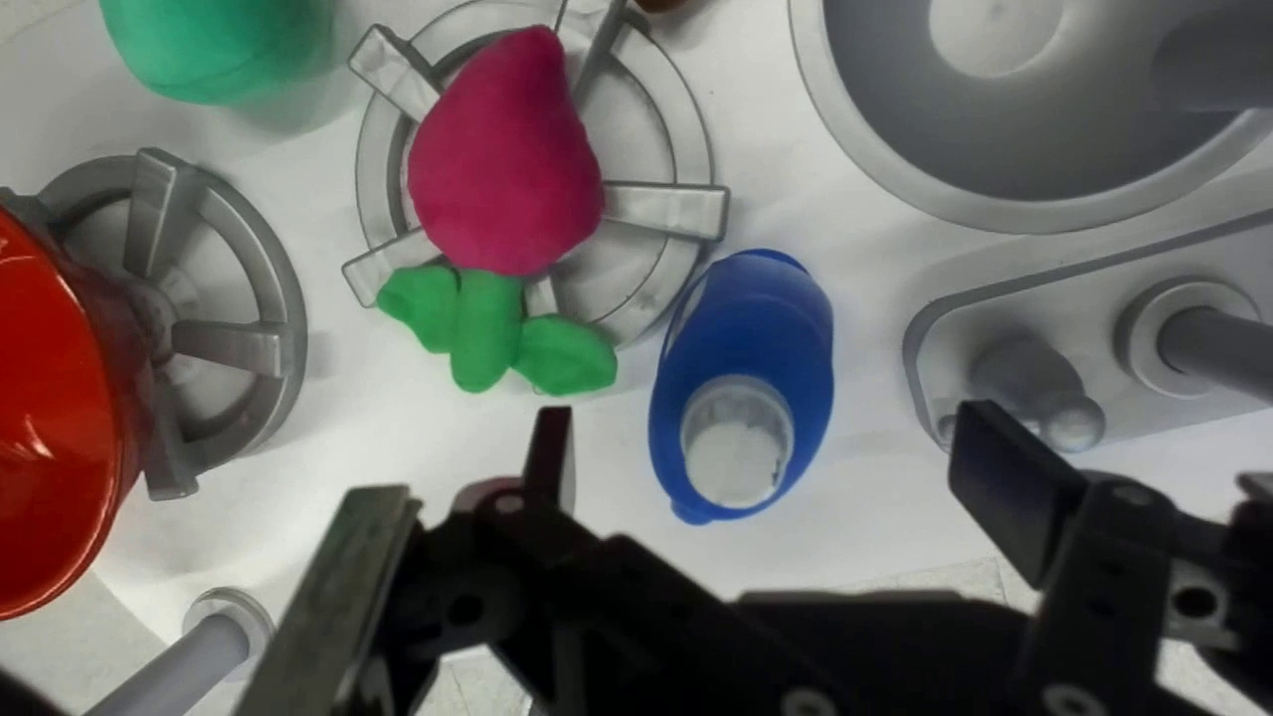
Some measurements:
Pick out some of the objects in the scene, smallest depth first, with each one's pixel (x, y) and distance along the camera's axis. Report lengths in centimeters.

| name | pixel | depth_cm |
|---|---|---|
| pink beet toy | [504, 178] | 21.0 |
| gray sink | [1027, 116] | 25.0 |
| gray stove burner | [622, 280] | 26.3 |
| gray stove burner | [167, 198] | 27.5 |
| red bowl | [77, 387] | 29.9 |

